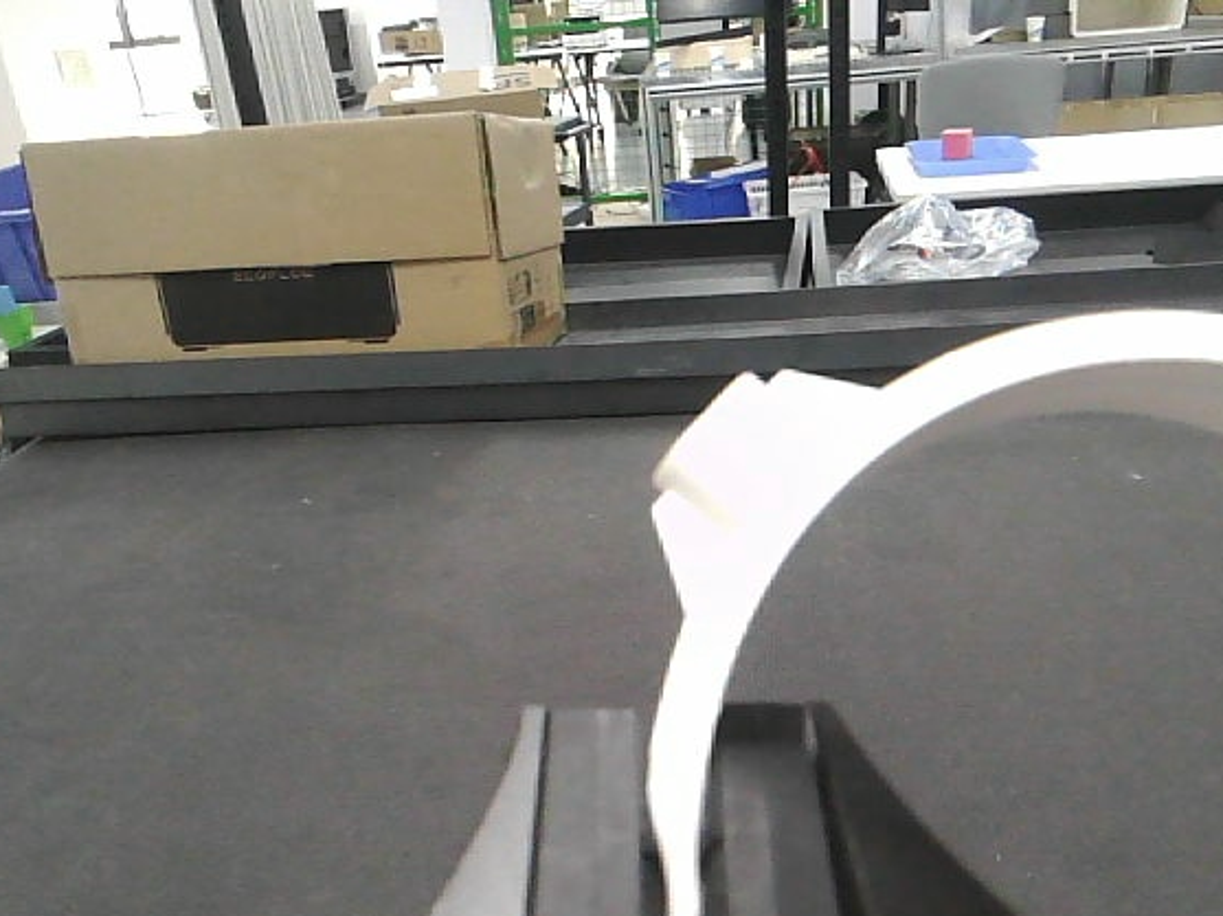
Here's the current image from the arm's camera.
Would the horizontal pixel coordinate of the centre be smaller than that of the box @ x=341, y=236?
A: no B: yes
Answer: A
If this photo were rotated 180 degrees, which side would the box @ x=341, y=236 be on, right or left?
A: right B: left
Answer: A
